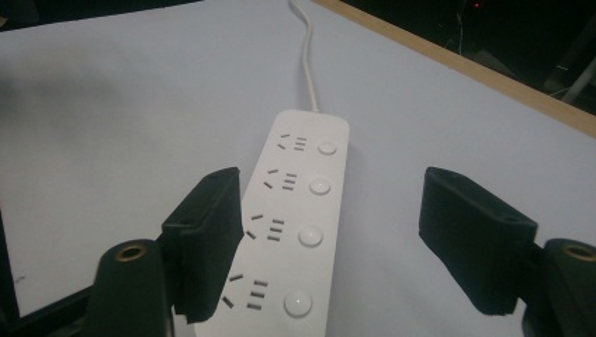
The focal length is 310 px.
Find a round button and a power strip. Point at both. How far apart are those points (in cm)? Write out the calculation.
Round button: at (297, 301), depth ≈ 16.2 cm
Power strip: at (274, 305), depth ≈ 16.1 cm
Difference in the image plane ≈ 1.2 cm
Depth difference = 16.2 − 16.1 = 0.1 cm
Total distance = √(difference in the image plane² + depth difference²) = √(1.2² + 0.1²) = 1.2 cm
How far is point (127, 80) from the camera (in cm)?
35.3
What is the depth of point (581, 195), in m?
0.274
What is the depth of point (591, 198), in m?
0.272
